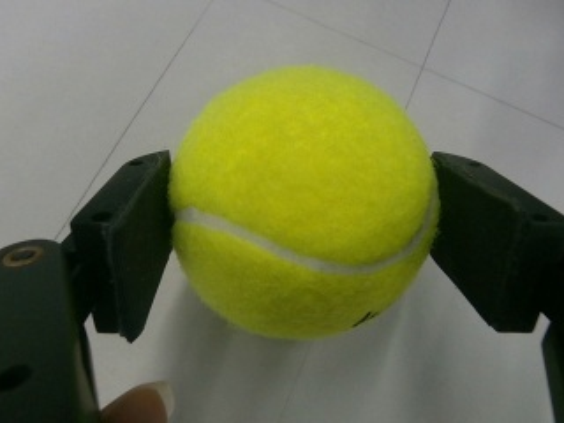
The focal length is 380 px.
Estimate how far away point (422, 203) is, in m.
0.08
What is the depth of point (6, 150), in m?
0.13
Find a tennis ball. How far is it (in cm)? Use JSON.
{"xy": [302, 185], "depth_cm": 7.1}
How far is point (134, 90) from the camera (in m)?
0.14
